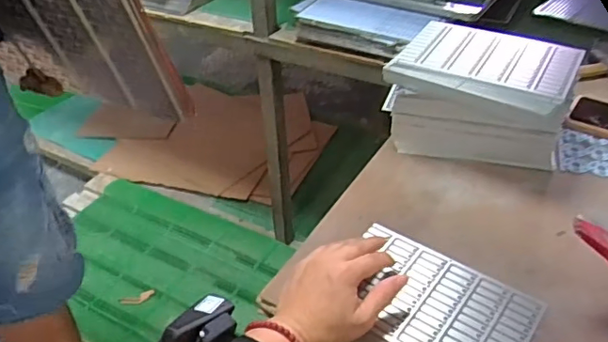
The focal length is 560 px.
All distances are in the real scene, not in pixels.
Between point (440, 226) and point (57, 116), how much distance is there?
1797 millimetres

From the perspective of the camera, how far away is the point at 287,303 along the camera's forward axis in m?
0.514

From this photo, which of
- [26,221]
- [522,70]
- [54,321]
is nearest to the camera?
[522,70]

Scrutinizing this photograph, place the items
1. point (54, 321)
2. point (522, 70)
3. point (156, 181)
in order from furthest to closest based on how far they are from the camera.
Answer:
point (156, 181) → point (54, 321) → point (522, 70)

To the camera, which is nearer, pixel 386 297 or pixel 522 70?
pixel 386 297

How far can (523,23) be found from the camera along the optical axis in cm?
115.8

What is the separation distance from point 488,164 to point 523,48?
0.150m

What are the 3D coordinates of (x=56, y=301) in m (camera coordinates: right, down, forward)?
(-0.438, 0.231, 0.994)

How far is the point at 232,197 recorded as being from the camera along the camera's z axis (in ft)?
5.555

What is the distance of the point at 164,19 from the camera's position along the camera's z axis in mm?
1275

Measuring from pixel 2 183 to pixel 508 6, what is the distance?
1.060 metres

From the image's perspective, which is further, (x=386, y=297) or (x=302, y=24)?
(x=302, y=24)

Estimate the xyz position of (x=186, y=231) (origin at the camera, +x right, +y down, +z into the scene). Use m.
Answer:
(-0.324, 0.168, 1.552)

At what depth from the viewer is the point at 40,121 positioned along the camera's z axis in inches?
82.40

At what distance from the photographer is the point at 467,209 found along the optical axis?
2.080 ft

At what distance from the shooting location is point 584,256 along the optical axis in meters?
0.528

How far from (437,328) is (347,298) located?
94 millimetres

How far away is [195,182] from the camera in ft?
5.760

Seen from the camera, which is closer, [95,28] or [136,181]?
[95,28]

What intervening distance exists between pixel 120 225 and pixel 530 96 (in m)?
1.265

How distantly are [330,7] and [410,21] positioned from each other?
0.176 m

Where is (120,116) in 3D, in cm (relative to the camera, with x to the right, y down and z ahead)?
(-63.6, -19.1, 194.8)

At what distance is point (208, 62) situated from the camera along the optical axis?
2.785m
